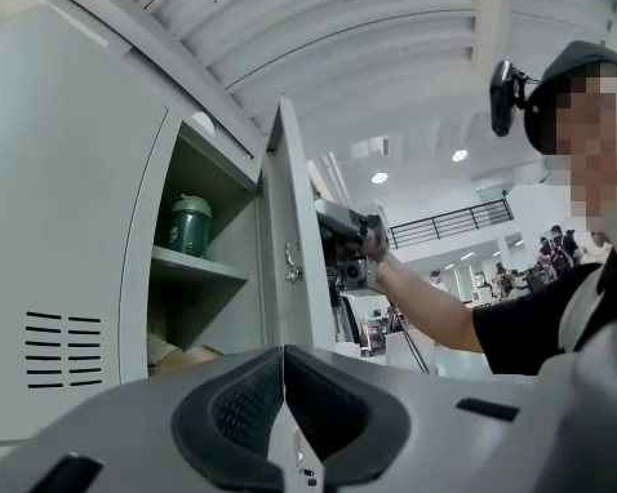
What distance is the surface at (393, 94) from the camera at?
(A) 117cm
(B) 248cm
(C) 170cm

A

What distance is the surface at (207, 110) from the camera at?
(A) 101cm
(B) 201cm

A

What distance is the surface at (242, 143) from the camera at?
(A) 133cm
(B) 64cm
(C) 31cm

A

